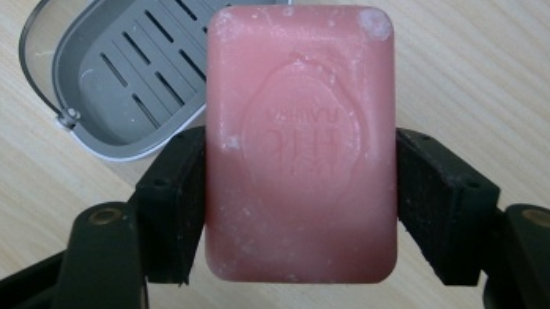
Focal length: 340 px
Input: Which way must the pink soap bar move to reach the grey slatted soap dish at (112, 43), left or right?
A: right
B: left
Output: B
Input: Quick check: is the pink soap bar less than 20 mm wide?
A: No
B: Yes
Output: A
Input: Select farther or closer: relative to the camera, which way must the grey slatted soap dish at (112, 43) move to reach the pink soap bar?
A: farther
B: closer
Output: B
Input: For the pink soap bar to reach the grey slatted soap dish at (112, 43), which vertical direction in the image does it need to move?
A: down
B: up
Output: B
